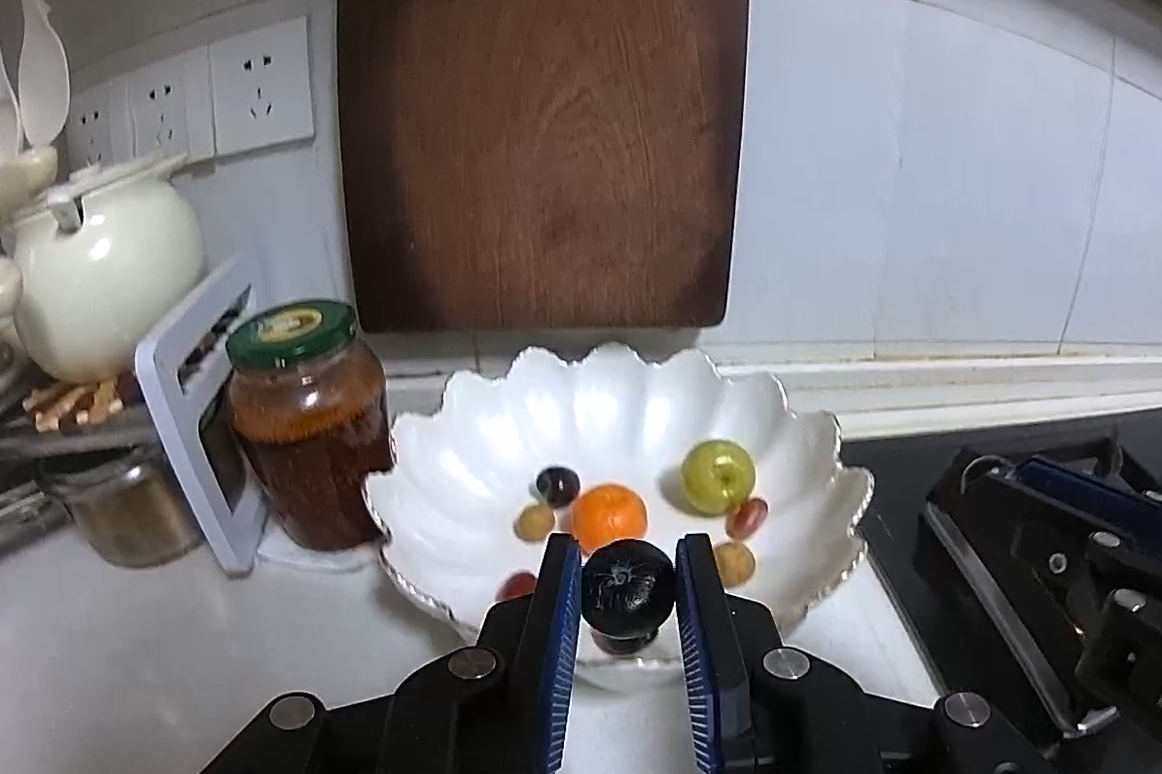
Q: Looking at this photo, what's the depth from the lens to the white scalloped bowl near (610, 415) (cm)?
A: 45 centimetres.
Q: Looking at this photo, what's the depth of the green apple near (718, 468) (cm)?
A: 36 centimetres.
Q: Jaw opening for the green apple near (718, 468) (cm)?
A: 5 centimetres.
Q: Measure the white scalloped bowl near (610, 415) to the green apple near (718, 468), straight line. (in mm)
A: 114 millimetres.
